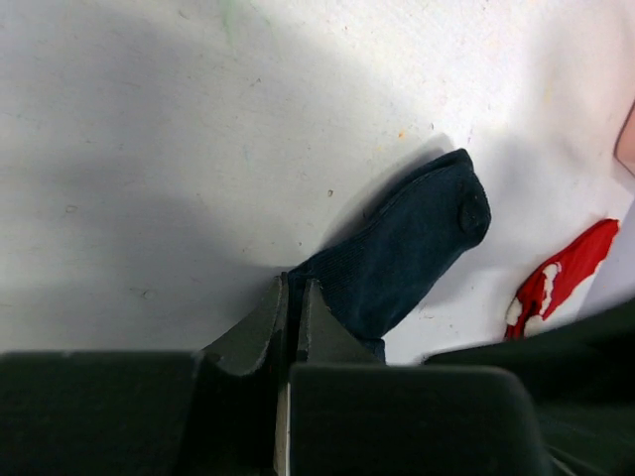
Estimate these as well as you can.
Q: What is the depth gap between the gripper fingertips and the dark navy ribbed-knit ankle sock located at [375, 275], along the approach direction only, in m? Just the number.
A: 0.016
